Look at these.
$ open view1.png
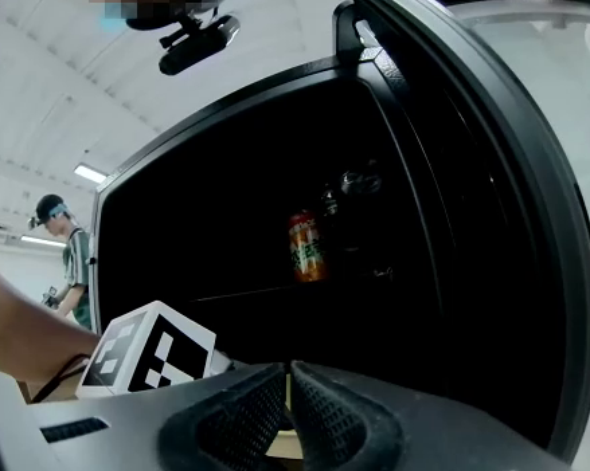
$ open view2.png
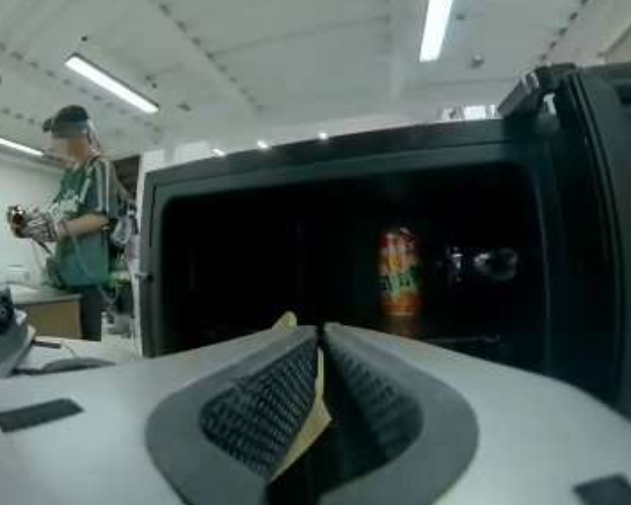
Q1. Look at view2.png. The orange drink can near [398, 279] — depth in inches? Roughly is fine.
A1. 14 inches.

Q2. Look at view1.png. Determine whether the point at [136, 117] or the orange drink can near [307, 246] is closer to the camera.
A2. The orange drink can near [307, 246].

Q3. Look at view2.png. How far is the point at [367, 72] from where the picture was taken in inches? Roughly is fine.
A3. 111 inches.

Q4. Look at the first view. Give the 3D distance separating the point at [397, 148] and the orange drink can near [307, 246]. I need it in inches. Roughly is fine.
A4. 8 inches.

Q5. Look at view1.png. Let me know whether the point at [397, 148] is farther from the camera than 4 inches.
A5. Yes.

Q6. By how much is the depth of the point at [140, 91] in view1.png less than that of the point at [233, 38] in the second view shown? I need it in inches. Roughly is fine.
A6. 19 inches.

